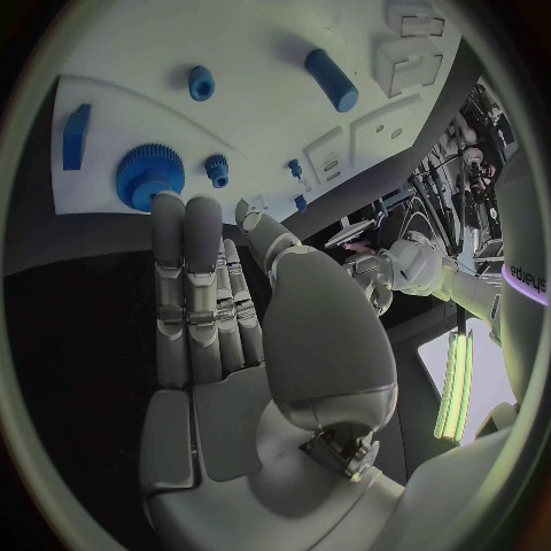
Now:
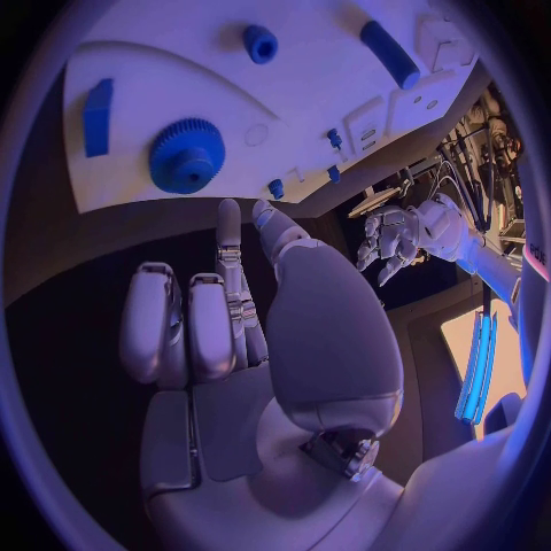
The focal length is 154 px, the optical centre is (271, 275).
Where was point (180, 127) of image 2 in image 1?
[143, 152]
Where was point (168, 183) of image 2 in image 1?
[131, 199]
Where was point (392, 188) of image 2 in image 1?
[366, 220]
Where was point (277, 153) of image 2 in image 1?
[238, 180]
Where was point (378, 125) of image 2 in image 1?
[340, 156]
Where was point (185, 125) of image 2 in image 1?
[147, 150]
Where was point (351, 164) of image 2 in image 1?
[318, 195]
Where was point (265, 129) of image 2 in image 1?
[224, 157]
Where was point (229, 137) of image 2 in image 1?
[189, 163]
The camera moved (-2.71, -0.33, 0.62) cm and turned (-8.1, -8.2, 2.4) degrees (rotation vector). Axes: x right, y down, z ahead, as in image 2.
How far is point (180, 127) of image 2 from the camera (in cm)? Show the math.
In image 1: (143, 152)
Lens distortion: too large to triangulate
Depth ≈ 7.1 cm
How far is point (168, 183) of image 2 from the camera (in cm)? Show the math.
In image 1: (131, 199)
Lens distortion: too large to triangulate
Depth ≈ 9.5 cm
